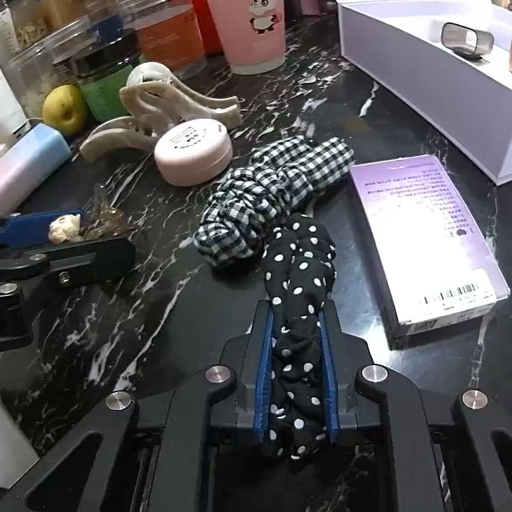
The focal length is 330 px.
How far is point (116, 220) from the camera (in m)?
0.15
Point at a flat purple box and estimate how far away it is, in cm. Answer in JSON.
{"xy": [425, 232], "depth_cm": 13.4}
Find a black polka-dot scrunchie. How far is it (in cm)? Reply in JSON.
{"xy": [300, 286], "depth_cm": 11.4}
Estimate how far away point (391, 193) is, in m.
0.15
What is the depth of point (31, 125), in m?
0.28
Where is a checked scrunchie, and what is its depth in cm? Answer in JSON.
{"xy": [271, 190], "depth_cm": 15.0}
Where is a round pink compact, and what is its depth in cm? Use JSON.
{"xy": [194, 150], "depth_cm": 18.4}
